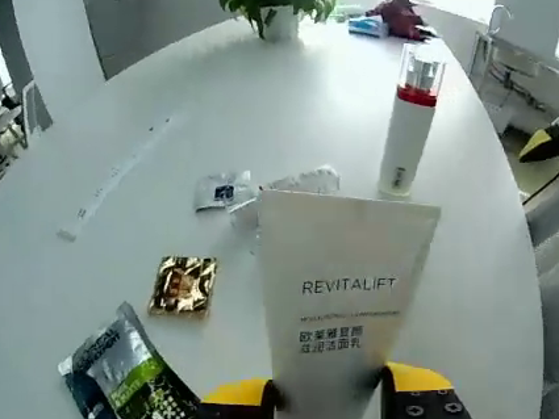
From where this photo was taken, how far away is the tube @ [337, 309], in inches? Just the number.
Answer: 3.2
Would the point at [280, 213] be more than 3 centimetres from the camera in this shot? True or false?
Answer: True.
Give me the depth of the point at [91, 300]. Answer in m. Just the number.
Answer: 0.243
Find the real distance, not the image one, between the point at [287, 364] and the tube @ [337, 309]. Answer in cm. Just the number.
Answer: 2.7
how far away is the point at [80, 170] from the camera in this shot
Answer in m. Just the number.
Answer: 0.416
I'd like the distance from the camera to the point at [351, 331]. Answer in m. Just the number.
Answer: 0.083
